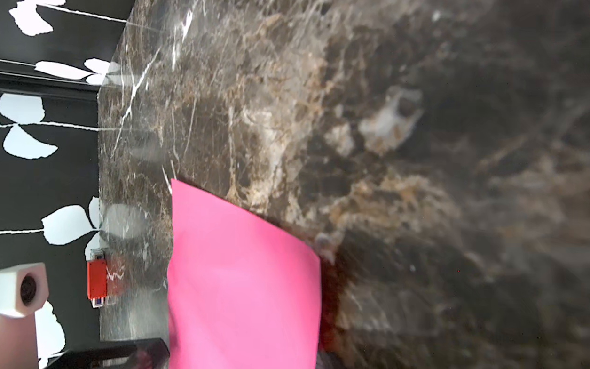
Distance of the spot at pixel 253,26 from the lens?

13.0 cm from the camera.

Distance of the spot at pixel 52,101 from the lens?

56.1 cm from the camera.

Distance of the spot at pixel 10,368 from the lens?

17.3 cm from the camera.

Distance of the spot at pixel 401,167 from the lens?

8.2 cm from the camera.

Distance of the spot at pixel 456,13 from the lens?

7.2 cm from the camera.

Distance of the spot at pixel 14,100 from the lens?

52.0 cm from the camera.

